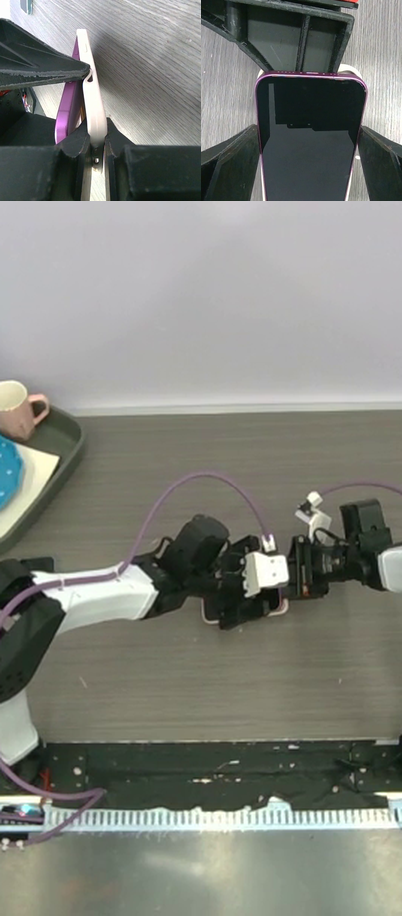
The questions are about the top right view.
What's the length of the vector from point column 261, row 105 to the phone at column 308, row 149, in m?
I'd say 0.046 metres.
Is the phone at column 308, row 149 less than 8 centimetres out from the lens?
No
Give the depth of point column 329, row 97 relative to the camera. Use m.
It's 0.120 metres away.
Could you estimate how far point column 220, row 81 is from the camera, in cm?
Estimated at 23.2 centimetres.
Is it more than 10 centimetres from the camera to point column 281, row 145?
Yes
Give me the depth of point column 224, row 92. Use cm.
Depth: 22.9 centimetres.
